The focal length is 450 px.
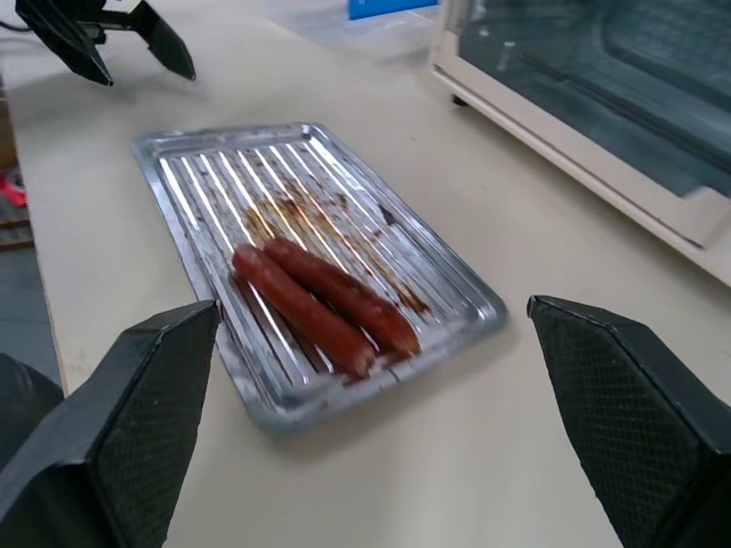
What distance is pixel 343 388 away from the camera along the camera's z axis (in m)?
0.200

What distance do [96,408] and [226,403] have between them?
15.9cm

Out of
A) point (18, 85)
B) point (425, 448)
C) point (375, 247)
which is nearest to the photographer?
point (425, 448)

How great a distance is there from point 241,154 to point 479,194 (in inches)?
7.22

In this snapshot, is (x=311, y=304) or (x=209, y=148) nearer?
(x=311, y=304)

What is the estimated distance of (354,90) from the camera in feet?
1.464

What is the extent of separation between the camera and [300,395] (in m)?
0.196

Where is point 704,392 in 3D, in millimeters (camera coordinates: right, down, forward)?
(48, 17, 62)

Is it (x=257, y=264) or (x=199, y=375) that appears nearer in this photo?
(x=199, y=375)

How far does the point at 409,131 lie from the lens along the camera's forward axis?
408 mm

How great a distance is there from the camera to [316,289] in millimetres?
227

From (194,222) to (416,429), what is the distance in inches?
6.83

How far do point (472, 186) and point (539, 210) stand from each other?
0.055 metres

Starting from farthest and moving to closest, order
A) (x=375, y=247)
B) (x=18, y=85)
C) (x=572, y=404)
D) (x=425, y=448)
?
(x=18, y=85), (x=375, y=247), (x=425, y=448), (x=572, y=404)

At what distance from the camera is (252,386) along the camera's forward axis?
19.5 cm

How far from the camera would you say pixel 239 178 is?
1.006 feet

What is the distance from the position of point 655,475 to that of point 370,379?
0.148 m

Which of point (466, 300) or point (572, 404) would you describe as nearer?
point (572, 404)

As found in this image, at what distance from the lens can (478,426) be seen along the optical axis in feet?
0.676

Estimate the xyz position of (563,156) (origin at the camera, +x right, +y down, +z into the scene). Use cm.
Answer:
(15.5, -8.8, 34.1)

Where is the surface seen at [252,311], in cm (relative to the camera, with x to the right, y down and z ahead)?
(-5.4, 1.9, 22.7)

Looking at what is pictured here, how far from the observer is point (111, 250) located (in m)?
0.254

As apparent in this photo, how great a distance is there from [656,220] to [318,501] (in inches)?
11.00
